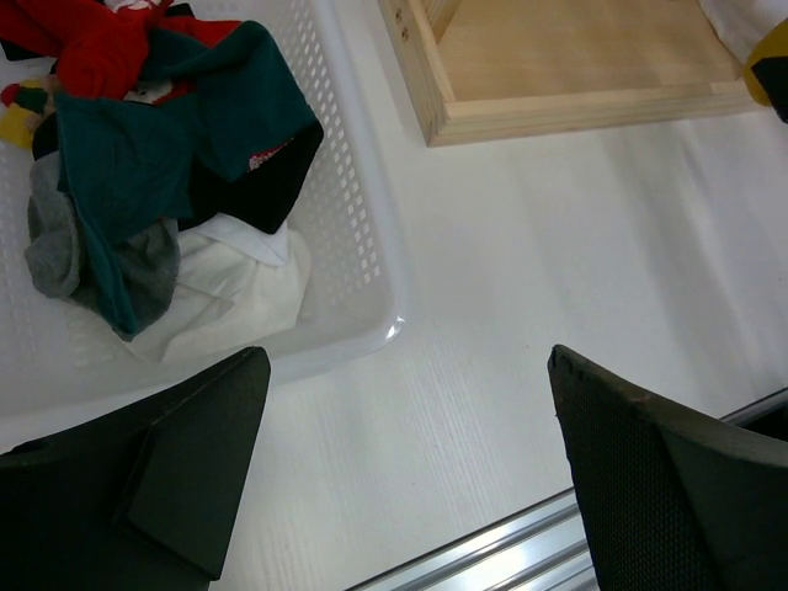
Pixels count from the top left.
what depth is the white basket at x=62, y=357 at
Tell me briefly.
Estimated at 324 mm.

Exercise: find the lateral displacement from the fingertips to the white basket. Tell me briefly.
232 mm left, more or less.

